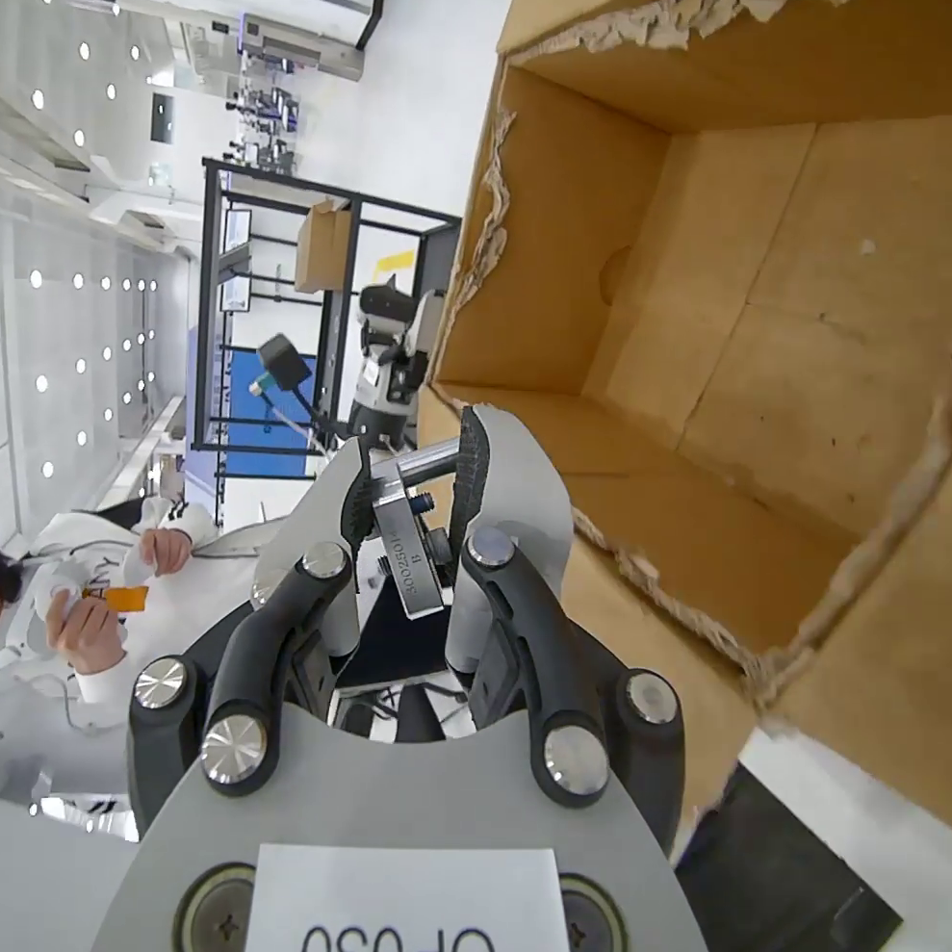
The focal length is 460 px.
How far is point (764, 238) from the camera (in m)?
0.273
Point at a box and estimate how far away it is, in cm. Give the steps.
Pixel: (326, 227)
Endpoints: (318, 291), (326, 201)
Apparent size = √((326 - 318)² + (291 - 201)²) = 90 px
Physical size ≈ 24.2 cm
Distance = focal length · physical size / apparent size = 460 · 24.2 / 90 = 123.7 cm
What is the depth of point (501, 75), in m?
0.294
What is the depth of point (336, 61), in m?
3.981
